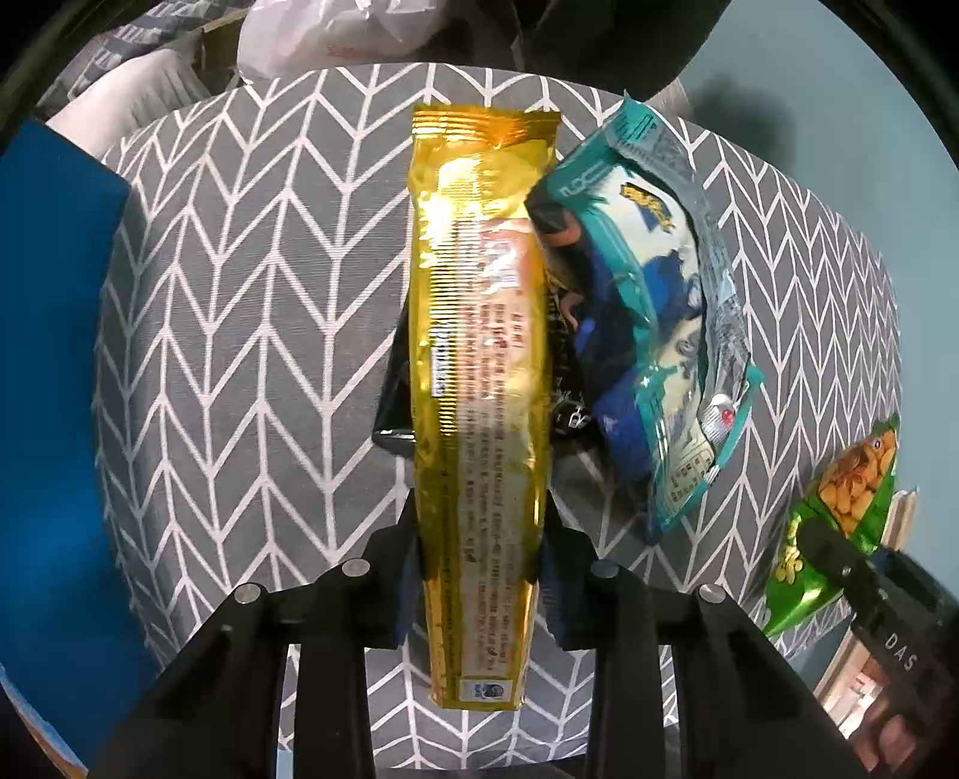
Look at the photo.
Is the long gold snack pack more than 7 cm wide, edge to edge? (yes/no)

No.

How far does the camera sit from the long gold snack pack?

Approximately 7.9 cm.

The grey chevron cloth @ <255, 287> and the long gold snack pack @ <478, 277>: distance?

Approximately 7.2 cm.

